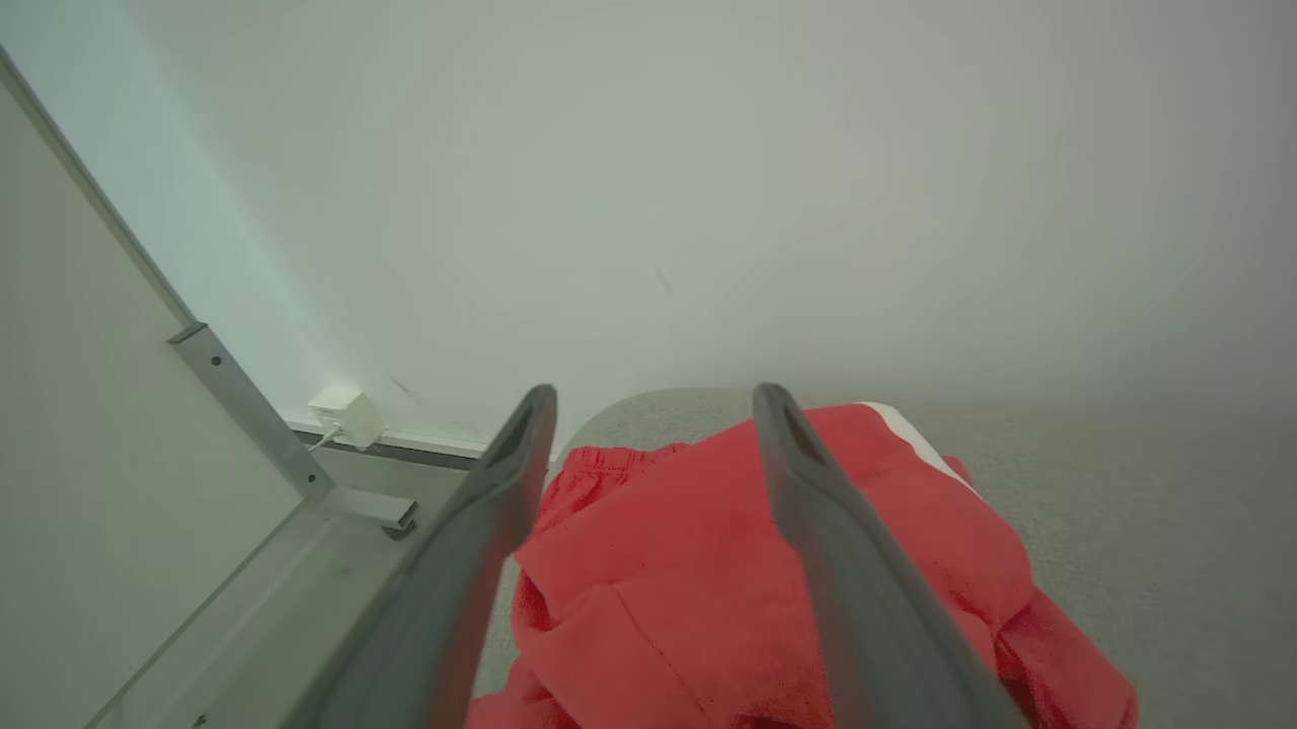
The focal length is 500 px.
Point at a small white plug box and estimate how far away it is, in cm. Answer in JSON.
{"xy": [348, 414], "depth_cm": 80.5}
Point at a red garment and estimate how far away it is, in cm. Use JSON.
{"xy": [660, 587], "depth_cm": 17.3}
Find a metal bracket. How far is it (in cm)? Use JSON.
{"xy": [253, 405], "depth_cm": 67.8}
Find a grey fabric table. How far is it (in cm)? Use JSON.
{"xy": [1164, 525], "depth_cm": 23.8}
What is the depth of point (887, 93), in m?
0.367
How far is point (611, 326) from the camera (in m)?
0.563
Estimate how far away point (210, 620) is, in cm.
69.8
